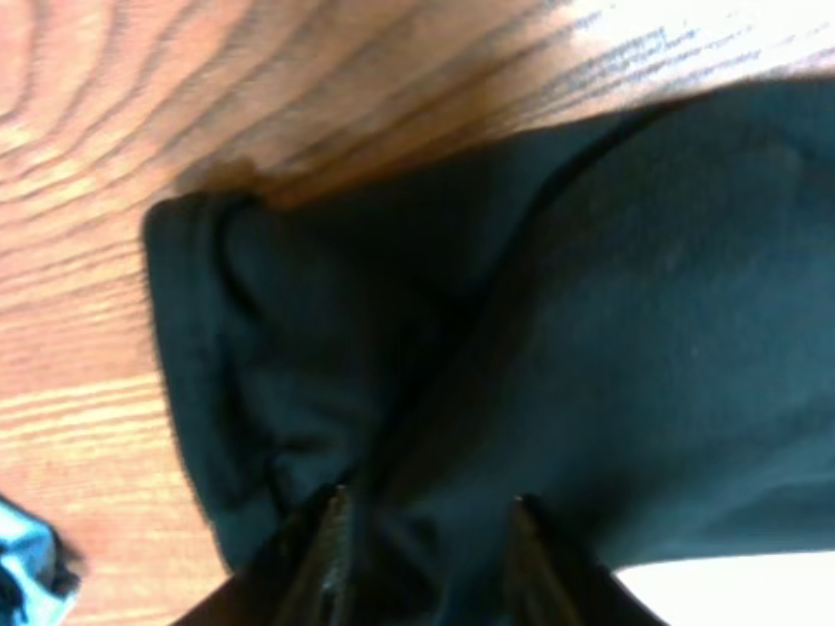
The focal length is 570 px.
**Question:** Where's the black fabric at (632, 319) relative to you, gripper frame, all three ways (millimetres)?
**Answer:** Right: 43 millimeters, then up: 20 millimeters, then forward: 35 millimeters.

